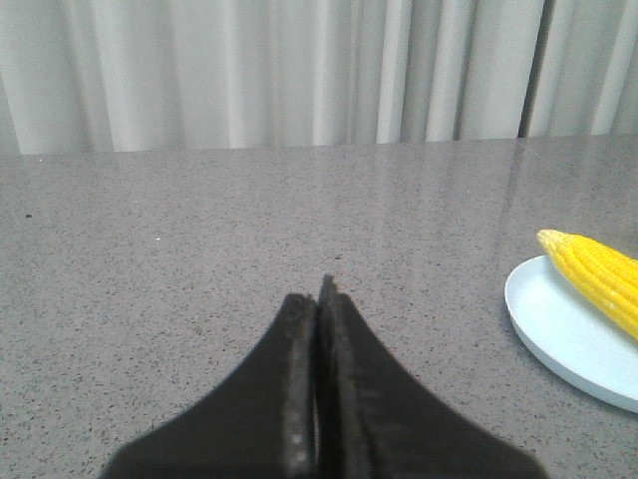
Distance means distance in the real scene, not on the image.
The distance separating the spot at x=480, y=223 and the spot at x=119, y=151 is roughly 54.0 centimetres.
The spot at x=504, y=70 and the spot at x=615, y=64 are 18.5 centimetres apart.
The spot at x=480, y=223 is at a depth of 55.4 centimetres.
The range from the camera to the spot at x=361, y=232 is 53.3 centimetres.
